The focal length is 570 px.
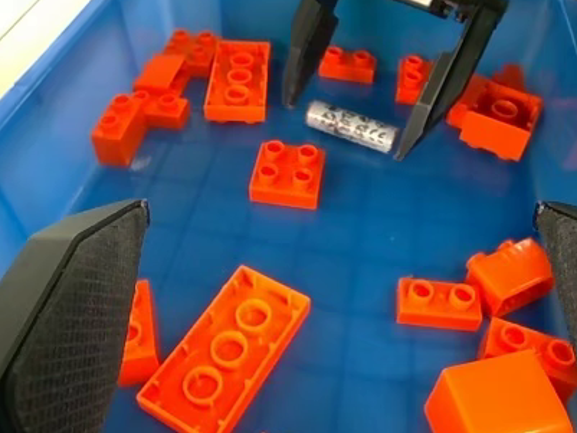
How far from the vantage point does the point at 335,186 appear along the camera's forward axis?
26.3 cm

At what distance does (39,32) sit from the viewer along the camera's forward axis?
349mm

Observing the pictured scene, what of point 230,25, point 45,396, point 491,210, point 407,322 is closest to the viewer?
point 45,396

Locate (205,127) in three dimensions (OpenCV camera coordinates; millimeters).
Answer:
(-42, -46, 287)

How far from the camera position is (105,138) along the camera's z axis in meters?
0.261

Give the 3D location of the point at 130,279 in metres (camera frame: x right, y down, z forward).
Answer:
(-0.026, 0.010, 0.093)

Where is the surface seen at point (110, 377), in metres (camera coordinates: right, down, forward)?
(-0.025, 0.023, 0.083)

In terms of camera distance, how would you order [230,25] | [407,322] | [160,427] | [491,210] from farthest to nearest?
[230,25], [491,210], [407,322], [160,427]

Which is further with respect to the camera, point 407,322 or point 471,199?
point 471,199

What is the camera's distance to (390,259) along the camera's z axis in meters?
0.237

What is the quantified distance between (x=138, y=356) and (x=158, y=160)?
0.109 metres

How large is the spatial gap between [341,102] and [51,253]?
0.800 ft

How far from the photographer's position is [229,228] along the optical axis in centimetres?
24.7

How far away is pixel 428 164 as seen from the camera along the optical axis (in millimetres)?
272

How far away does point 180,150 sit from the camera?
10.92 inches

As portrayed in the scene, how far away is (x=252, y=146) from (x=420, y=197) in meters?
0.085

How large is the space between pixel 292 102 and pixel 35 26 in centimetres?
19.4

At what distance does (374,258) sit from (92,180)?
0.439 ft

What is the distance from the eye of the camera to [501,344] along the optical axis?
0.190 m

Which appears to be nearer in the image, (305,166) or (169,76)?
(305,166)

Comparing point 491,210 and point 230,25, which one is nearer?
point 491,210

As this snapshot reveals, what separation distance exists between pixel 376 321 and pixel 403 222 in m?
0.051

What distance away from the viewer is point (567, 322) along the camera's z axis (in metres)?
0.091
